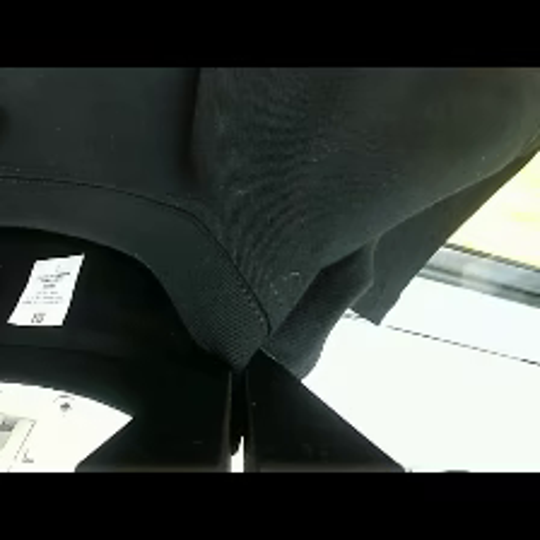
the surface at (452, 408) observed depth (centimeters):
41
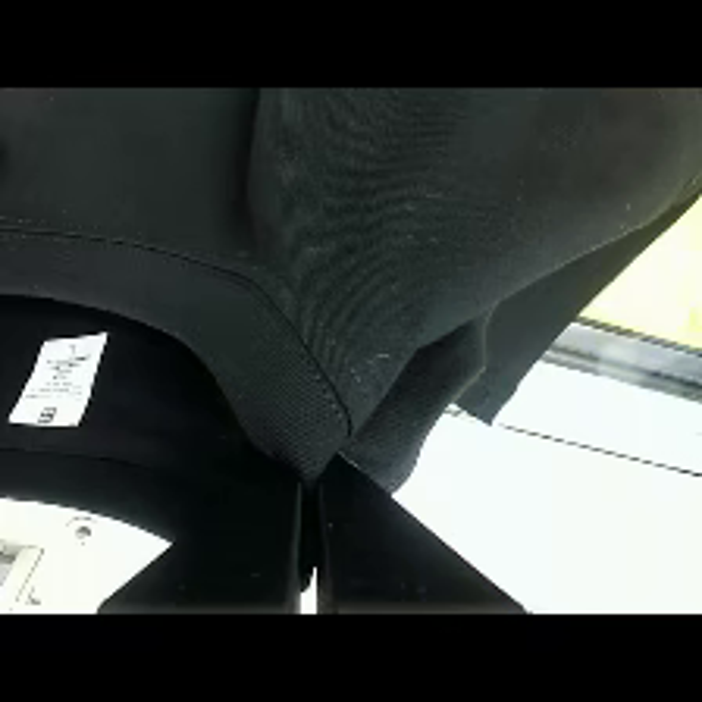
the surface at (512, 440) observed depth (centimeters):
40
